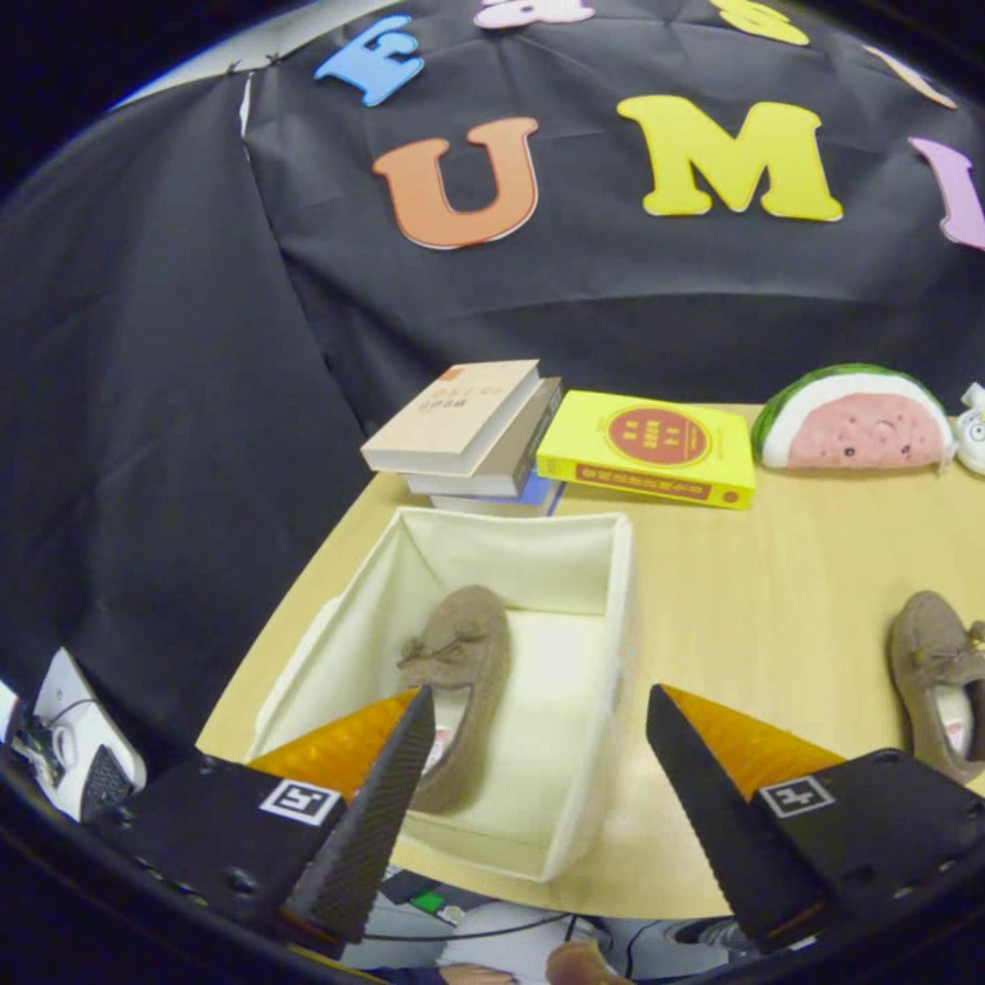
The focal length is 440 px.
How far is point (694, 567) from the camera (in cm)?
45.1
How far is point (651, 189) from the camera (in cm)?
55.2
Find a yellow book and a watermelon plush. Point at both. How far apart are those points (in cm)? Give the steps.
Yellow book: at (651, 446), depth ≈ 53.7 cm
Watermelon plush: at (851, 422), depth ≈ 45.6 cm
Gap in the image plane ≈ 25.8 cm
Depth gap = 53.7 − 45.6 = 8.1 cm
Total distance = √(gap in the image plane² + depth gap²) = √(25.8² + 8.1²) = 27.0 cm
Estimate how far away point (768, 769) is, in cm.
7.8
